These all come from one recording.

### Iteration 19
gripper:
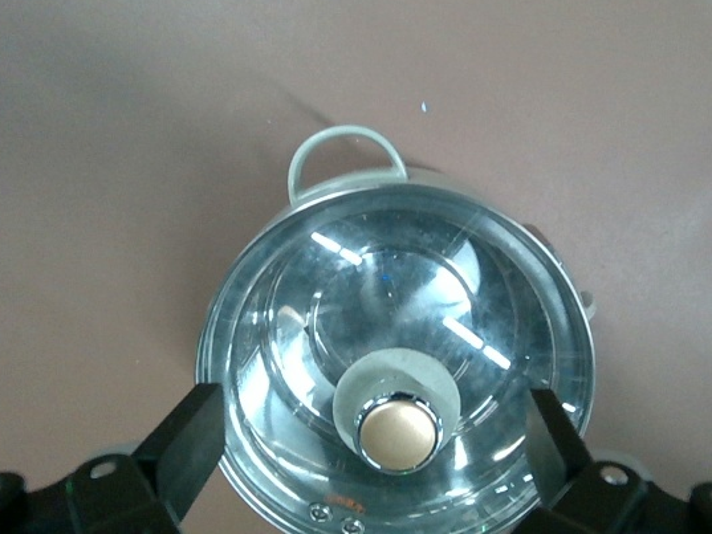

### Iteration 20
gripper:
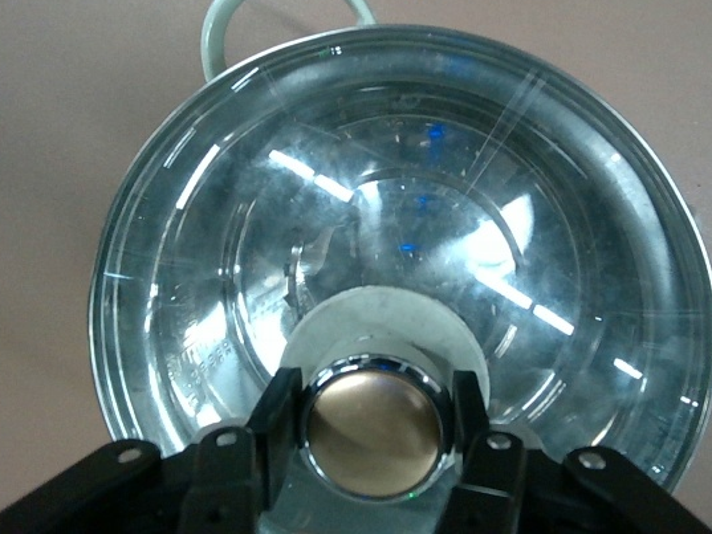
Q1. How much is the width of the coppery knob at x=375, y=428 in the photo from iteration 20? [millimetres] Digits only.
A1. 38

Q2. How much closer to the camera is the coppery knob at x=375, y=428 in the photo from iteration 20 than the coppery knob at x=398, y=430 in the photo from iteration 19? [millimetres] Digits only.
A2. 110

